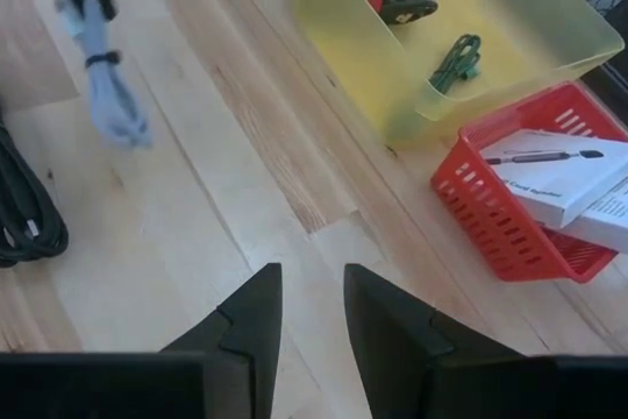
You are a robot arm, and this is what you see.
[request] how far to the yellow bin located at [549, 40] from the fingertips
(Unit: mm)
[reply] 439
